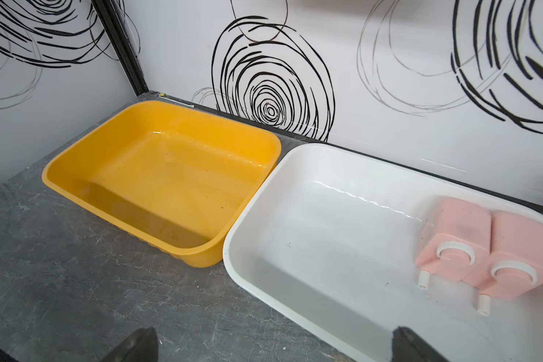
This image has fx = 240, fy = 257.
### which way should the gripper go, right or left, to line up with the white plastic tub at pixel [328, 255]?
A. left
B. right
B. right

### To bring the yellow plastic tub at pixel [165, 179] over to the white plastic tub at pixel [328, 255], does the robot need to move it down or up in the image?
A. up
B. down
B. down

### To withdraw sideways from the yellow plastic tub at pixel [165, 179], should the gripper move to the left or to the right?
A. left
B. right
B. right

